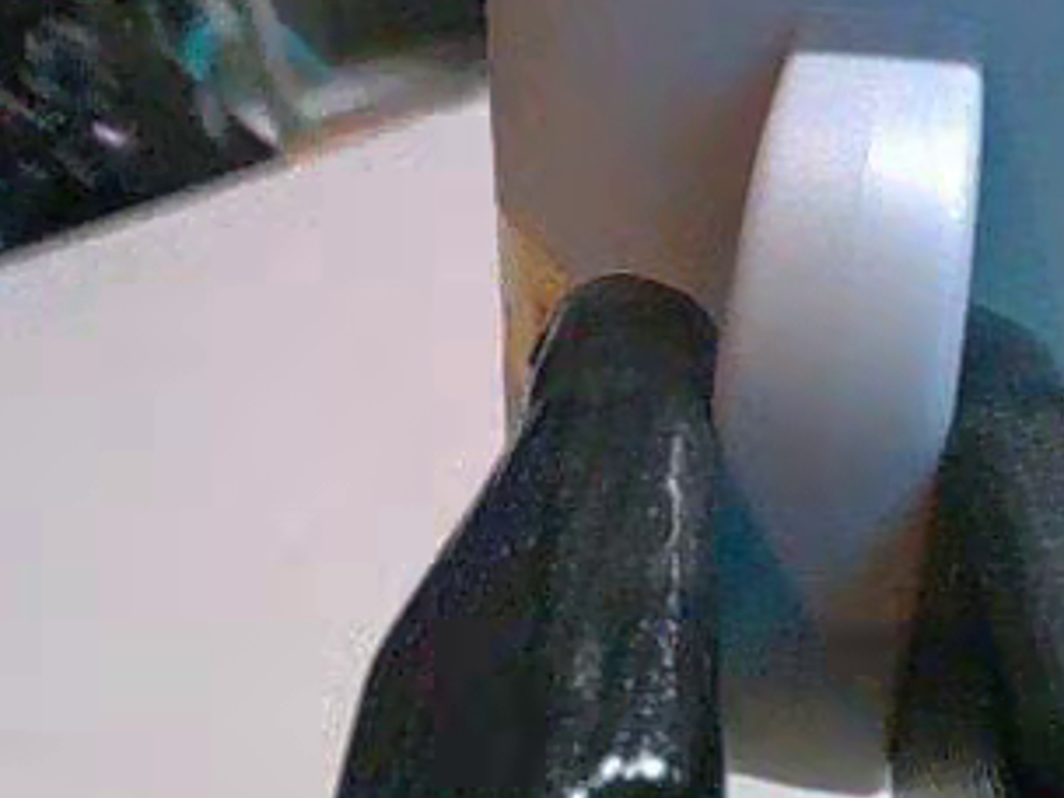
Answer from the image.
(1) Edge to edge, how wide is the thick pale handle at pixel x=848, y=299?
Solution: 1.2 cm or so.
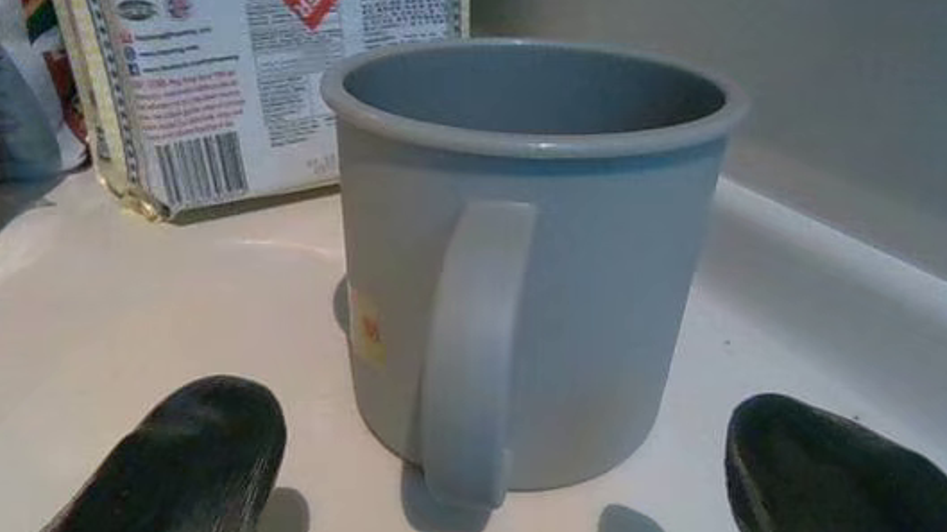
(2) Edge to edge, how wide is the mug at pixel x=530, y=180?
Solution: 6.8 cm or so.
